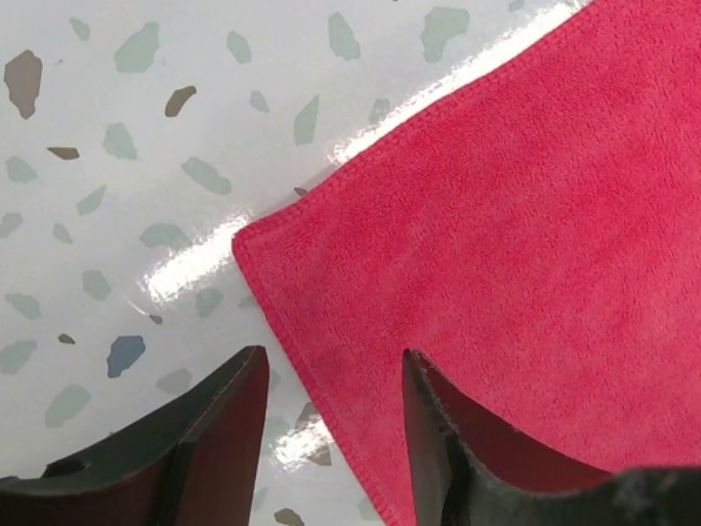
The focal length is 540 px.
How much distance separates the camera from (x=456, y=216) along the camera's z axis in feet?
0.660

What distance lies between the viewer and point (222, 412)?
0.097 metres

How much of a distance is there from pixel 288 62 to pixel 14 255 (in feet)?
0.401

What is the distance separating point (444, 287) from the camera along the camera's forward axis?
0.205m

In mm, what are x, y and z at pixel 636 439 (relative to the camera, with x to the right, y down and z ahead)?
(119, 73, 217)

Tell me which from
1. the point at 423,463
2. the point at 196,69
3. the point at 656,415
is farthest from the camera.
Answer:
the point at 656,415

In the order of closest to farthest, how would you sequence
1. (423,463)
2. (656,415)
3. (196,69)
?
(423,463) → (196,69) → (656,415)

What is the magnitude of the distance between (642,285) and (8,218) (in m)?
0.241

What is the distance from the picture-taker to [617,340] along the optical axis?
211 mm

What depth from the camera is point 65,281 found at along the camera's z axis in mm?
200

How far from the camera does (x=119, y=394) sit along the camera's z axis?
0.206 meters

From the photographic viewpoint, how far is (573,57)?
0.645 feet

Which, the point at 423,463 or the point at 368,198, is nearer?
the point at 423,463

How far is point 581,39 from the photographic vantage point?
0.196 meters

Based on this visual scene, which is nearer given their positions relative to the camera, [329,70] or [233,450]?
[233,450]

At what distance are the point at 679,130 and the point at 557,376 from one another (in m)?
0.106

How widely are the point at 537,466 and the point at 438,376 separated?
0.048 m

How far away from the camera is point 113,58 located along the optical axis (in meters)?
0.191

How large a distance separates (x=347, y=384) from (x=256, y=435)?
0.268 ft

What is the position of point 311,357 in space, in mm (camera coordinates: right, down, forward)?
(-15, 36, 207)

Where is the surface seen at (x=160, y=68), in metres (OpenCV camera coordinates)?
(-0.067, -0.069, 0.192)

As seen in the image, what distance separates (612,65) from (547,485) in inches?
7.26

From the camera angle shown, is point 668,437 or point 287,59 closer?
point 287,59
